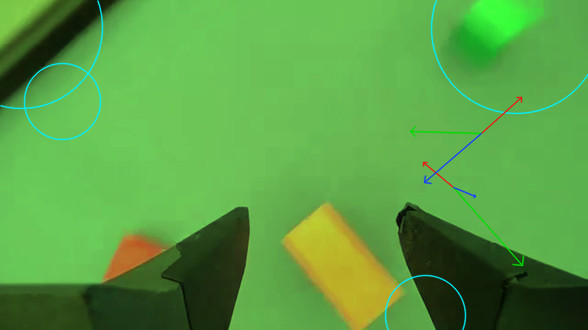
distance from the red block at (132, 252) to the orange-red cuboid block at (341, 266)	12.4 cm
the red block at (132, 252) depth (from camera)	17.6 cm
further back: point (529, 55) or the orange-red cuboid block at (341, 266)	Point (529, 55)
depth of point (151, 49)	22.0 cm
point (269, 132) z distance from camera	20.1 cm
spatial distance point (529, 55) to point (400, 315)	19.1 cm
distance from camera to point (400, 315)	17.2 cm
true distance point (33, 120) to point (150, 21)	11.1 cm
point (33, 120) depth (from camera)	21.2 cm
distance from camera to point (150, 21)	22.5 cm
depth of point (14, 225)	19.7 cm
